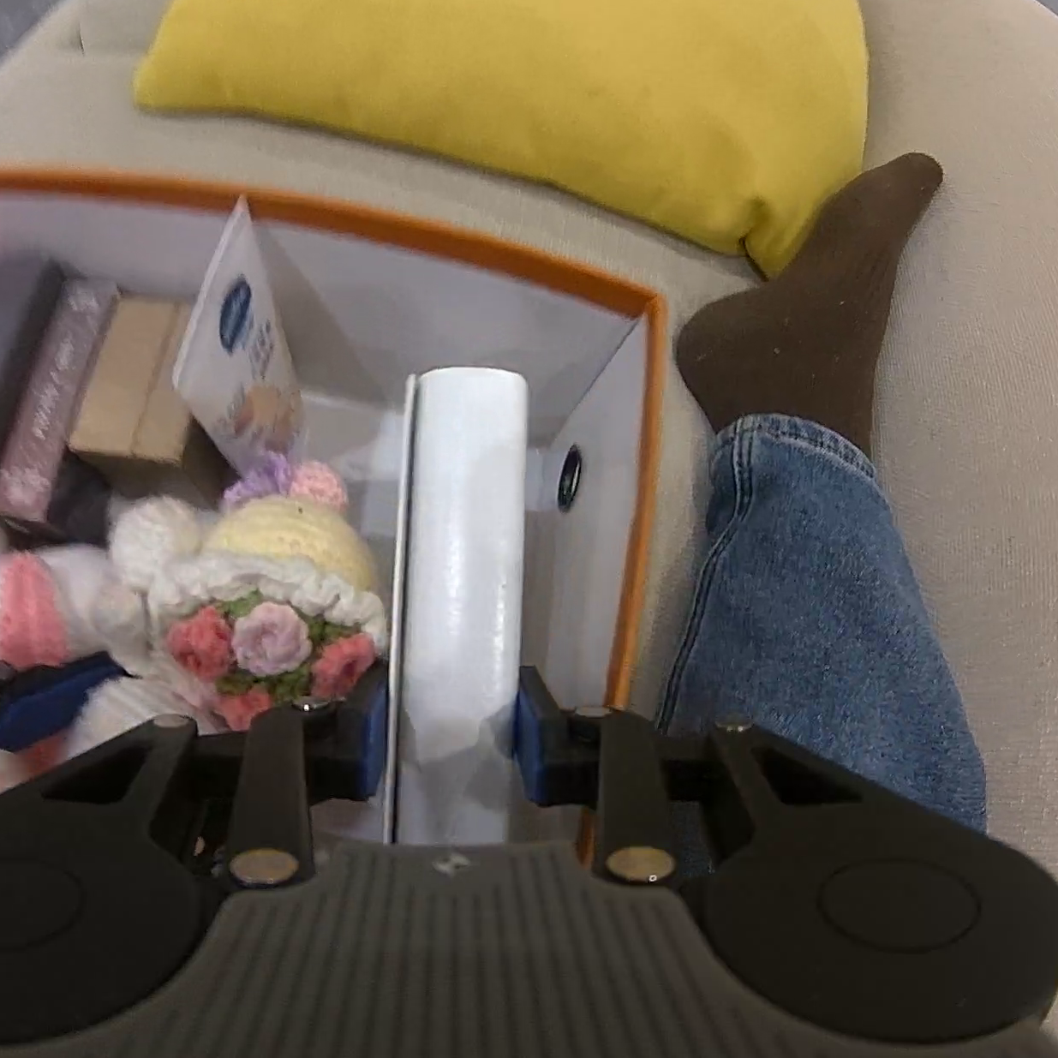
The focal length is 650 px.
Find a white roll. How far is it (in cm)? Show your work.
Position in the image: (467, 490)
Opposite edges: (405, 604), (521, 609)
Size in pixels = sqrt((521 - 405)^2 + (609 - 604)^2) = 116 px
Real size: about 2.2 cm
Depth = focal length * real size / size in pixels = 650 * 2.2 / 116 = 12.3 cm
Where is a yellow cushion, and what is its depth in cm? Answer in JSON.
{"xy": [690, 92], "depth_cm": 25.7}
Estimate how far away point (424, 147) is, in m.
0.303
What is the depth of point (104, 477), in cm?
21.5
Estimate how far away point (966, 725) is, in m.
0.186
